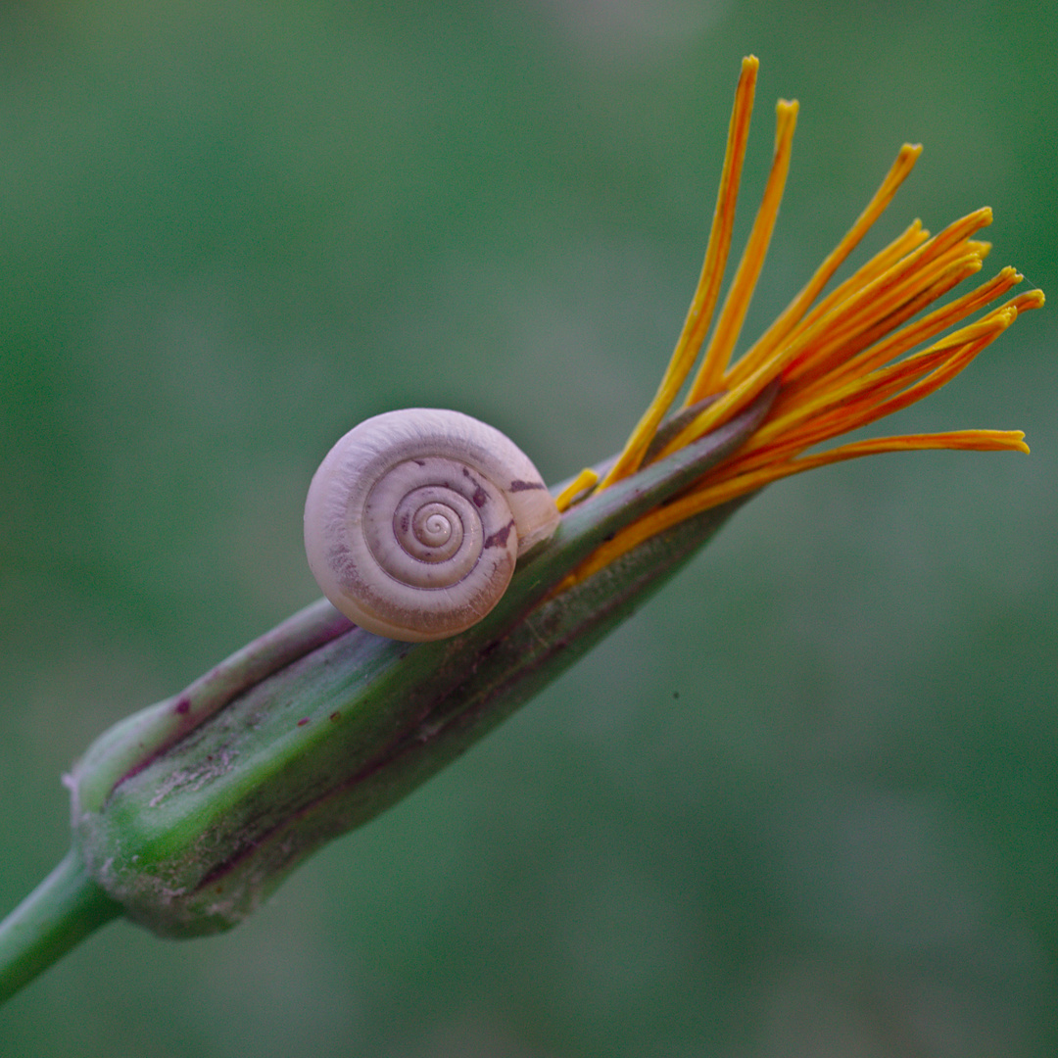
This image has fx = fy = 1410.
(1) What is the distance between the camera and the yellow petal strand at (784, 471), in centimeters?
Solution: 4.7 cm
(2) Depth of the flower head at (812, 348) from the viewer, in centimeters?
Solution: 4.6 cm
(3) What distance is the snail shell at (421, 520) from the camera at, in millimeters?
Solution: 42 mm
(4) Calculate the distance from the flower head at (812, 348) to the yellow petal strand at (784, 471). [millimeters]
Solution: 4 mm
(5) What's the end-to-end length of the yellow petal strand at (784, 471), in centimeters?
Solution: 1.6 cm
